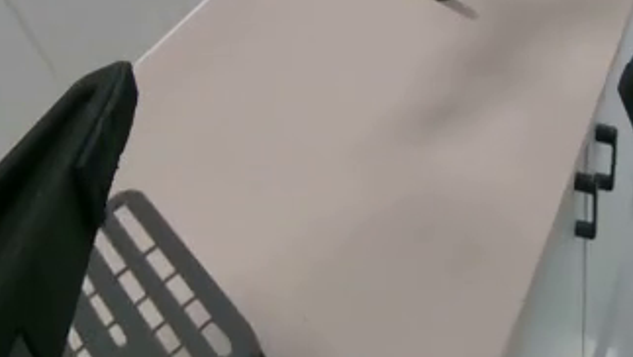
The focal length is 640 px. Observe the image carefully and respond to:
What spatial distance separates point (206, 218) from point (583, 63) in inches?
17.51

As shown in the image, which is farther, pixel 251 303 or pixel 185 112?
pixel 185 112

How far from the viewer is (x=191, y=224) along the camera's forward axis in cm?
66.6

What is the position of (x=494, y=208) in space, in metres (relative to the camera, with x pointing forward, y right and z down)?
(0.583, 0.163, 0.027)

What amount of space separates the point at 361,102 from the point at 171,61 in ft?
1.04

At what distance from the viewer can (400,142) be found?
681 millimetres

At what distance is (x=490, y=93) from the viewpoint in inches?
27.79

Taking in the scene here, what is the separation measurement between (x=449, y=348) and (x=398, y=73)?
0.38m

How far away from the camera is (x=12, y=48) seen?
75.1cm

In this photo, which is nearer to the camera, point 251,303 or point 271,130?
point 251,303

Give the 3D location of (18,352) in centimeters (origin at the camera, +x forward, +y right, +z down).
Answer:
(8.5, -3.7, 2.1)

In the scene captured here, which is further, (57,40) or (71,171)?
(57,40)

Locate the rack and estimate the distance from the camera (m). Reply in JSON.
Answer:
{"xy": [153, 316], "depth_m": 0.346}

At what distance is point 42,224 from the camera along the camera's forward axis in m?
0.09

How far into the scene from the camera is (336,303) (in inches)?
21.76

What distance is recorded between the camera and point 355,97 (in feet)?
2.50

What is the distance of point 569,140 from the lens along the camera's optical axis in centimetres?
62.6

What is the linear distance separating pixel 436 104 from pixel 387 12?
0.23 m
